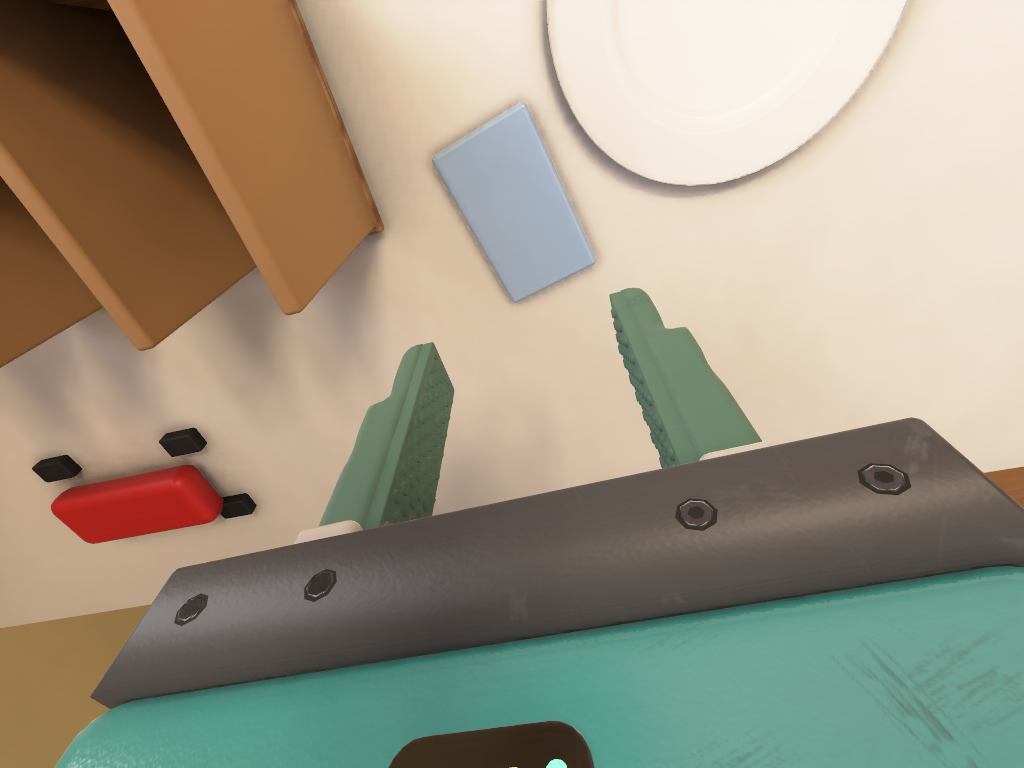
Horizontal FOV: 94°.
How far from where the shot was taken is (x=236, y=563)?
74 millimetres

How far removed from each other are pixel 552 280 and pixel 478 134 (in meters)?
0.094

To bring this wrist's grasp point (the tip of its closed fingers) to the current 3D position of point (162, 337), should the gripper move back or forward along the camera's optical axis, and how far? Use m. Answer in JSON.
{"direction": "forward", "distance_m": 0.043}

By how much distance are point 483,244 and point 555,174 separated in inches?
2.27

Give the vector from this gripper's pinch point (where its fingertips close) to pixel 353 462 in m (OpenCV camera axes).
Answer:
(-0.041, 0.030, -0.043)

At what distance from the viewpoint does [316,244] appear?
0.203m

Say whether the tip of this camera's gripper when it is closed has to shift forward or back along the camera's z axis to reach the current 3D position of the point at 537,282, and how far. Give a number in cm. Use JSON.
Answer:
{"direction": "forward", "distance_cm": 15.3}

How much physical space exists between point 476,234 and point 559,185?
0.056 meters

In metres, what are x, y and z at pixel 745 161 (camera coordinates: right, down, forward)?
(0.129, -0.123, 0.263)

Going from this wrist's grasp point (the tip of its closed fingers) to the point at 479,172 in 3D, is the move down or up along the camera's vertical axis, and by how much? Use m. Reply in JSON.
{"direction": "up", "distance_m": 0.107}

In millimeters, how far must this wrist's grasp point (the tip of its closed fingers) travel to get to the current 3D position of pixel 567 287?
172

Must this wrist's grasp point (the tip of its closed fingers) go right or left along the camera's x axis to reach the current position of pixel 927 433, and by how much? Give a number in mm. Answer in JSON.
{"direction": "right", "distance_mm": 45}

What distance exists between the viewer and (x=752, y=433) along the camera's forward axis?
82 millimetres

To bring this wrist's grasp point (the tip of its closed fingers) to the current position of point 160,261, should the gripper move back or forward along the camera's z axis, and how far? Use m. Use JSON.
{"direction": "forward", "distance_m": 0.050}

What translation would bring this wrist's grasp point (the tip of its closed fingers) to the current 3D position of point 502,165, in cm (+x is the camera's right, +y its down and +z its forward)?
(-1.0, -11.0, 11.4)

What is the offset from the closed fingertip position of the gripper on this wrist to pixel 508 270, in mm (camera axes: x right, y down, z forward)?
(-7, -59, 148)

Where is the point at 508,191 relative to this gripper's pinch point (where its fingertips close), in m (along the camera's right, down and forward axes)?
(-0.007, -0.098, 0.122)

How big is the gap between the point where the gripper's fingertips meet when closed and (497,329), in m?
0.180

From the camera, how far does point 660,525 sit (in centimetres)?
5.7

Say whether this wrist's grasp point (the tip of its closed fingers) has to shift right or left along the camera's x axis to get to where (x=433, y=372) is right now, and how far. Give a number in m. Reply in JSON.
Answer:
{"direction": "left", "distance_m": 0.028}
